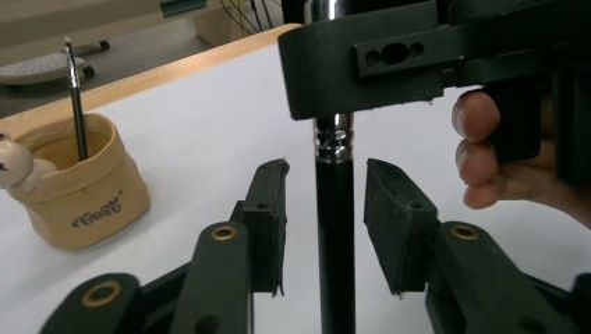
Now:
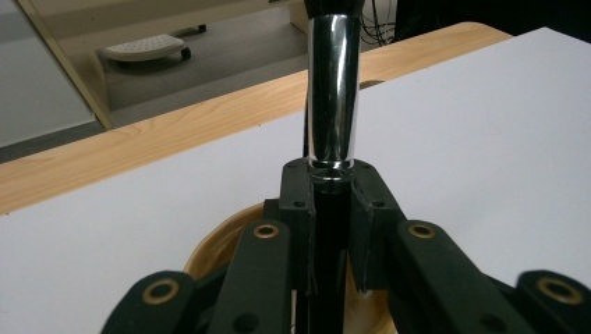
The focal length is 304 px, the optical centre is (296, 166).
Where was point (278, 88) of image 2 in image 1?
[132, 82]
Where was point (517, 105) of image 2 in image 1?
hidden
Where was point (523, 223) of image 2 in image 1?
[261, 138]
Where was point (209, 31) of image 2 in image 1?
[113, 48]
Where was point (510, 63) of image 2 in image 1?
hidden
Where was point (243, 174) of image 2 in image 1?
hidden
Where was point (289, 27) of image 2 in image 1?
[195, 39]
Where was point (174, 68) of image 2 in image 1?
hidden
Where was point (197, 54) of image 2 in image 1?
[101, 72]
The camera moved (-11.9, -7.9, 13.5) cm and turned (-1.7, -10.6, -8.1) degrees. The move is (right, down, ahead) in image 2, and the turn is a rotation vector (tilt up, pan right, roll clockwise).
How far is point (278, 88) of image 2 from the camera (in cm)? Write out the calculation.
In image 1: (132, 82)
Lens distortion: small
Without the rotation = (132, 82) rotated by (1.7, 10.6, 8.1) degrees = (210, 62)
Shift in x = 210 - 278 = -68 px
Pixels from centre = 210 - 296 = -86 px
Depth = (focal length × move right - pixels from centre × move ahead) / shift = (304 × (-11.9) - (-86) × 13.5) / (-68) = (-3617.6 - (-1161)) / (-68) = -2456.6 / (-68) = 36.1 cm
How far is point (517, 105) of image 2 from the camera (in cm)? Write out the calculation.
In image 1: hidden, so can't triangulate
Depth ≈ 28.1 cm
